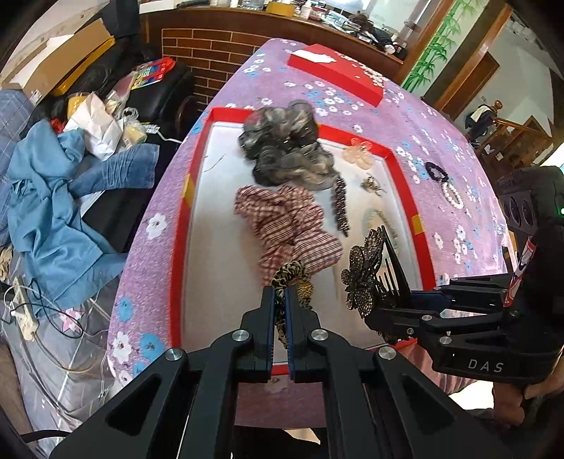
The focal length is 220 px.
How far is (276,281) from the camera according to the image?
132mm

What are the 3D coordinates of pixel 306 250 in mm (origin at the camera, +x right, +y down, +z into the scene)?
(20, 11, 165)

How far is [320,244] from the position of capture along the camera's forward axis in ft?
0.556

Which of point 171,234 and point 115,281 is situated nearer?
point 171,234

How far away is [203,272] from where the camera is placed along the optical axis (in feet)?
0.546

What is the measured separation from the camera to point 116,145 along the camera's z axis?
515 mm

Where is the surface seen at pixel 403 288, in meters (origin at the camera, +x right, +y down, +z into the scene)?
(0.094, 0.040, 0.142)

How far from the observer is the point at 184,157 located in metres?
0.220

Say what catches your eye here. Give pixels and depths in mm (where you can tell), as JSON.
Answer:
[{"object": "bronze butterfly", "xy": [366, 272], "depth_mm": 153}, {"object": "plaid scrunchie", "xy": [285, 222], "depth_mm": 171}, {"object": "red-rimmed white tray", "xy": [179, 247], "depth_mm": 153}, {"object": "pearl bracelet", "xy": [452, 194]}, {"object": "black hair tie", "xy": [435, 171]}, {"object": "leopard-print hair tie", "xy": [289, 275]}]

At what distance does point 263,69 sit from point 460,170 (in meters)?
0.571

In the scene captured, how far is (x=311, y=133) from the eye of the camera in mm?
213

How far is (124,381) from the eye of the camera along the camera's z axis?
0.386ft

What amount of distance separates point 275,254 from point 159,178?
69.9 cm

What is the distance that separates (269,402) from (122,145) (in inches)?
31.76

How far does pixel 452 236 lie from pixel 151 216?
0.440 metres

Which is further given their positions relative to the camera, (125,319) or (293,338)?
(125,319)

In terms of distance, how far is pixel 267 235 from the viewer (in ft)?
0.557

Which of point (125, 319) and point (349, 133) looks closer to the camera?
point (125, 319)
